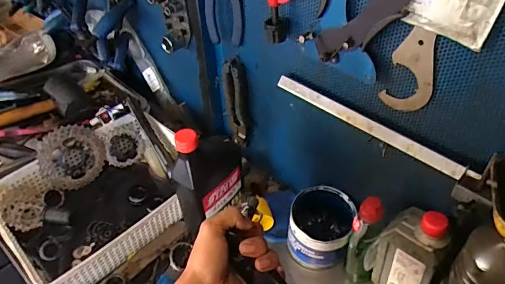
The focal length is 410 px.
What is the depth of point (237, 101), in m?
0.73
